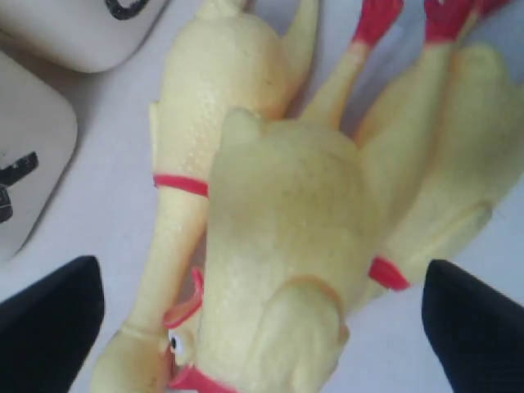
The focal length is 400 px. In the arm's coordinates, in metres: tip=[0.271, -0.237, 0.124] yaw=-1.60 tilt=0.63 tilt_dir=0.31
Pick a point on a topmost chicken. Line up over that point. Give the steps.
Topmost chicken: at (286, 222)
Going straight down, the gripper lands at: (283, 283)
Error right in the picture ≈ 0.002 m
Error up in the picture ≈ 0.021 m
Picture right, in the arm's axes = (cos(yaw), sin(yaw)) = (cos(-1.60), sin(-1.60)) = (-0.029, -1.000)
Picture up, in the arm's axes = (-sin(yaw), cos(yaw)) = (1.000, -0.029)
Move = error right × picture right + error up × picture up = 0.002 × (-0.029, -1.000) + 0.021 × (1.000, -0.029) = (0.021, -0.003) m
New position = tip + move = (0.271, -0.237) + (0.021, -0.003) = (0.292, -0.240) m
Distance to move = √(0.021² + (-0.003)²) = 0.021 m
Lined up already (within 0.02 m)? 0.021 ≥ 0.02, so no
